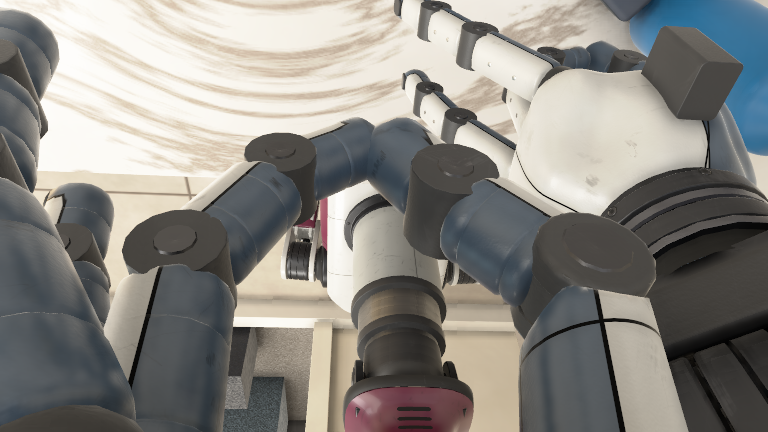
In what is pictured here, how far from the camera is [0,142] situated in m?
0.07

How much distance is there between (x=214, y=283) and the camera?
8.6cm

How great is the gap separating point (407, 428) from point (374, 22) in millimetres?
481

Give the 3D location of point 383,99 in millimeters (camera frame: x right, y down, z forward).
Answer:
(0, -107, 469)

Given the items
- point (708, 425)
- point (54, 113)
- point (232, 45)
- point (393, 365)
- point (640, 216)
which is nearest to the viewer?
point (708, 425)

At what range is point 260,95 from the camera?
46.2 centimetres

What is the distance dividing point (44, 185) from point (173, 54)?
148.0cm

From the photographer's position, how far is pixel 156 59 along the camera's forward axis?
43.7 cm

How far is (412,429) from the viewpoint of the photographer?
64.2 cm

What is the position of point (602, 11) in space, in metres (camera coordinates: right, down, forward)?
(0.181, -0.169, 0.424)

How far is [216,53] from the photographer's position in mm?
435

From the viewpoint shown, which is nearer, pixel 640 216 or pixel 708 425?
pixel 708 425

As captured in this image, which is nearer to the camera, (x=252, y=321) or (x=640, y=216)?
(x=640, y=216)

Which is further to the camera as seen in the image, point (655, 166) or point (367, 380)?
point (367, 380)

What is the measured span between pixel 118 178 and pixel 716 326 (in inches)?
68.47

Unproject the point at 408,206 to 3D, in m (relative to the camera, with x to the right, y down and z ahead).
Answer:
(0.006, -0.002, 0.116)

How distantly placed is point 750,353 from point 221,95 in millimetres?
435

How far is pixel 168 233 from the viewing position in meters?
0.09

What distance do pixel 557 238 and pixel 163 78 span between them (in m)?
0.44

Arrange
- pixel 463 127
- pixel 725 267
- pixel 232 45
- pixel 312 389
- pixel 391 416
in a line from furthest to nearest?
pixel 312 389 > pixel 391 416 > pixel 232 45 > pixel 463 127 > pixel 725 267

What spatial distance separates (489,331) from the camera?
2.04 meters

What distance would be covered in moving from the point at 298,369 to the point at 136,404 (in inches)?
93.66

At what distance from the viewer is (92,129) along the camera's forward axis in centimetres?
47.8
